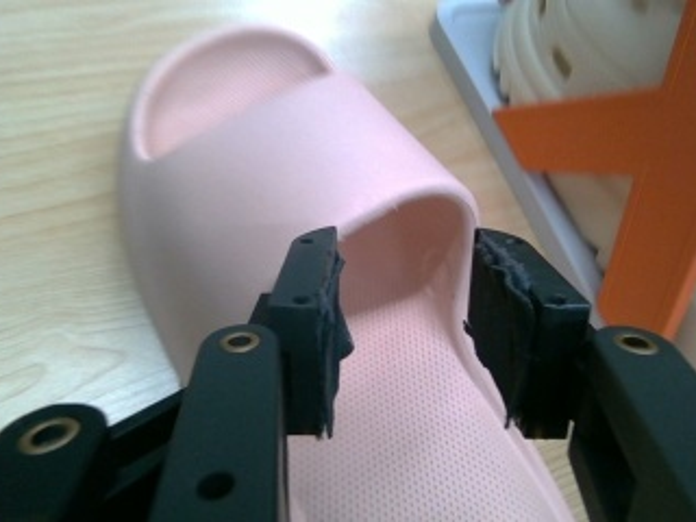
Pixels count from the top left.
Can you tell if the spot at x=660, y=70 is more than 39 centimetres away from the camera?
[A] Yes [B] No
B
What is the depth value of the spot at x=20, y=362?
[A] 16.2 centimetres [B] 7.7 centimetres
A
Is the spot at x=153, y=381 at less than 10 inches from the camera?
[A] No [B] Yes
B
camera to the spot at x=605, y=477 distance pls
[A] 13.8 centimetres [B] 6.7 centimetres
B
